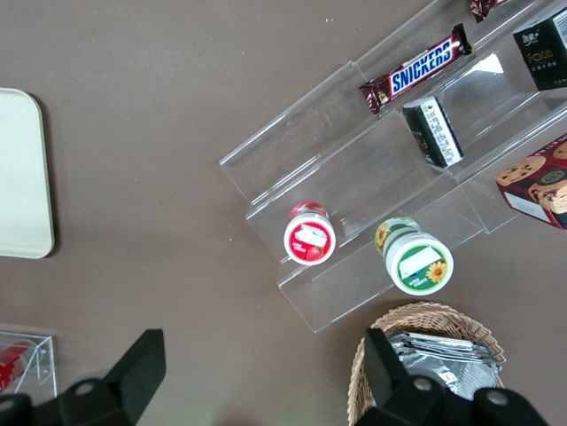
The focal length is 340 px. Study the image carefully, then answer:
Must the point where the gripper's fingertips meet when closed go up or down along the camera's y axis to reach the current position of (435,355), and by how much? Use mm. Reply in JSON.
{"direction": "down", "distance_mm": 147}

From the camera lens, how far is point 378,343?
12.0 centimetres

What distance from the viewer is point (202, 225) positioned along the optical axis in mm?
545

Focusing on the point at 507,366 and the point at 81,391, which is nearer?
the point at 81,391

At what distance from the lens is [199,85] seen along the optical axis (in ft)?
1.621

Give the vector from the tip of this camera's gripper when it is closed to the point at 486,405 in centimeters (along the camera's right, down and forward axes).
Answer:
(6.1, -0.4, -6.9)

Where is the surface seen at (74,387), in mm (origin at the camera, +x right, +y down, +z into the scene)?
(-60, 49, 95)

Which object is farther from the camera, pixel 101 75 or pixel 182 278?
pixel 182 278

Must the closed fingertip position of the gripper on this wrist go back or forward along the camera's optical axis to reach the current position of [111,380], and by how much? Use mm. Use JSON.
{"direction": "back", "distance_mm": 50}

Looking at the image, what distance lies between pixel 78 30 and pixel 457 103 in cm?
54.8

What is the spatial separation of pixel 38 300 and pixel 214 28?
1.778 ft

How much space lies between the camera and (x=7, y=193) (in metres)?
0.546

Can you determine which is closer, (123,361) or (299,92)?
(123,361)

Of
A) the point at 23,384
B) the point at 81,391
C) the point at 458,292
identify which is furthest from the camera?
the point at 23,384

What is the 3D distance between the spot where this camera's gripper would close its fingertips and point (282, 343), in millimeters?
466

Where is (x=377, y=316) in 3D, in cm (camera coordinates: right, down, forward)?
(15.0, 17.1, 56.7)

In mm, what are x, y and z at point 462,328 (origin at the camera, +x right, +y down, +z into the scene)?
(279, 183, 539)

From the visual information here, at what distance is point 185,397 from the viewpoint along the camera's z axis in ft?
2.055

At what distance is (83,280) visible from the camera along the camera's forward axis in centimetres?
57.8

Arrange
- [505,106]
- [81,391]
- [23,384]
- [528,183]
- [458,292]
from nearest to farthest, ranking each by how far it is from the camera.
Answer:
[81,391]
[528,183]
[505,106]
[458,292]
[23,384]

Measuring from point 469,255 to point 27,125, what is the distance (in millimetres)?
715

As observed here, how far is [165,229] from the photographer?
0.549 metres

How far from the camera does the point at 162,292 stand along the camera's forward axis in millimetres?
577

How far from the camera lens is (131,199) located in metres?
0.540

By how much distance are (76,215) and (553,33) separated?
66.4 cm

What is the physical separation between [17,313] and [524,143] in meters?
0.807

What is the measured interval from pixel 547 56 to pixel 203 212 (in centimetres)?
47.3
